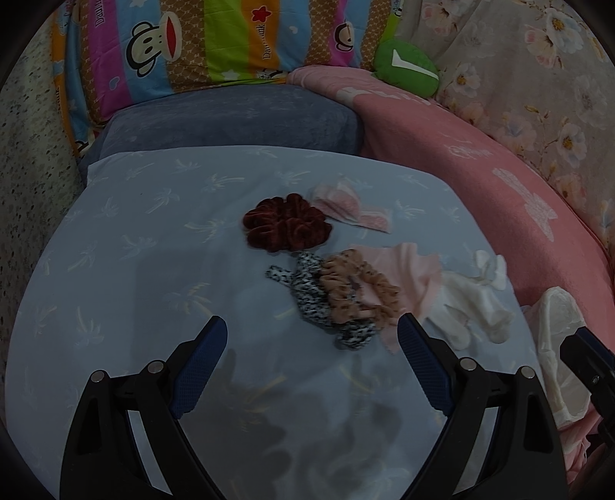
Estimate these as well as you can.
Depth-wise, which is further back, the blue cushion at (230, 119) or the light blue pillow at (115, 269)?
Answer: The blue cushion.
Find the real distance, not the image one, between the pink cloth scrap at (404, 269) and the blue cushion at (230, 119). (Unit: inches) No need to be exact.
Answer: Approximately 19 in.
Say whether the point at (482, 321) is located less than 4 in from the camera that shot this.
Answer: No.
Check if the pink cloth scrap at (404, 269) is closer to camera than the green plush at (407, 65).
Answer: Yes.
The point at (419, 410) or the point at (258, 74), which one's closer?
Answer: The point at (419, 410).
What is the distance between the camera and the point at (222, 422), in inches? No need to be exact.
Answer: Approximately 5 in.
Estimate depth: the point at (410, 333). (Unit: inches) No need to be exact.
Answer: Approximately 4 in.
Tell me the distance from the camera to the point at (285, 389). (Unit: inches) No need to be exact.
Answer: Approximately 6 in.
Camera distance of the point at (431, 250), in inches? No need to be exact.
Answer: Approximately 10 in.
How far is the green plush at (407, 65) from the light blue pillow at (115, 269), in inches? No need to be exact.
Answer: Approximately 50 in.
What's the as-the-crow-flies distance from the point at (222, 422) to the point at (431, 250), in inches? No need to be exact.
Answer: Approximately 11 in.
